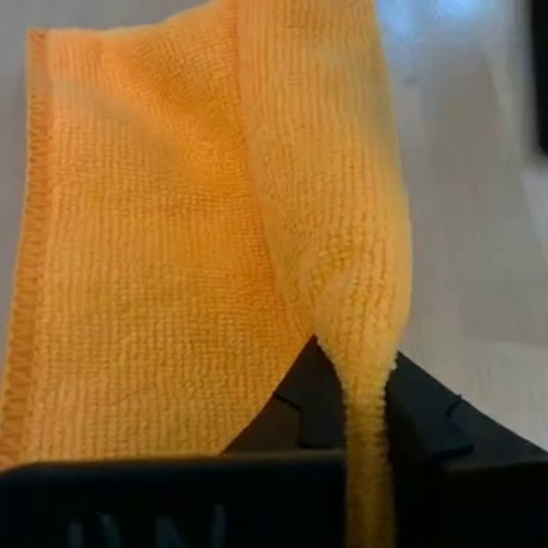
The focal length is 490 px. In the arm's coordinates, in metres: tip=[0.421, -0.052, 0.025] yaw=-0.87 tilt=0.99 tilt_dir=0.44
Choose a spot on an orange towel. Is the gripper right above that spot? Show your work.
Orange towel: pixel (215, 233)
Going straight down, the gripper lands at: (348, 364)
Error right in the image ≈ -0.030 m
Error up in the image ≈ 0.040 m
Image right, in the arm's axes = (cos(yaw), sin(yaw)) = (cos(-0.87), sin(-0.87)) = (0.645, -0.764)
Image up, in the arm's axes = (-sin(yaw), cos(yaw)) = (0.764, 0.645)
Move = error right * image right + error up * image up = -0.030 * (0.645, -0.764) + 0.040 * (0.764, 0.645) = (0.011, 0.049) m
New position = tip + move = (0.421, -0.052) + (0.011, 0.049) = (0.432, -0.003) m
Length of the move = sqrt(0.011^2 + 0.049^2) = 0.050 m
Lined up (within 0.02 m)? 0.050 >= 0.02, so no
